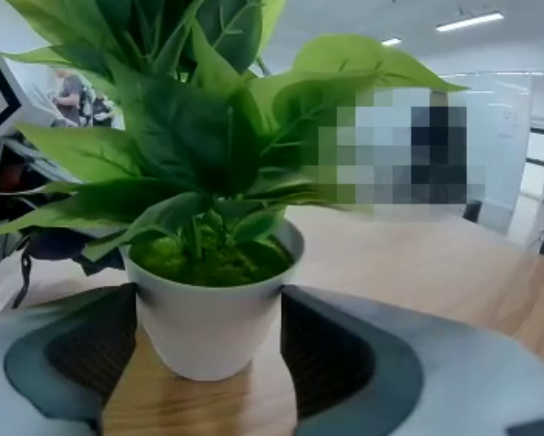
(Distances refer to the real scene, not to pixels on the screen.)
Please estimate how far the spot at <8, 81> lies from the spot at <30, 153>.
Answer: 2.5 inches
What distance is the spot at <30, 153> from the camera at?
Answer: 4.5 inches
Check whether the distance from the camera to the spot at <42, 243> exceeds 3 inches.
Answer: yes
distance the spot at <5, 129> and the spot at <42, 243>
Answer: 4.1 inches
Estimate the camera's range to the spot at <5, 129>.
Answer: 3.6 inches
What's the z-distance of the spot at <17, 164> from the camera?
Answer: 4.3 inches
Estimate the distance from the camera to the spot at <8, 81>.
Answer: 3.3 inches
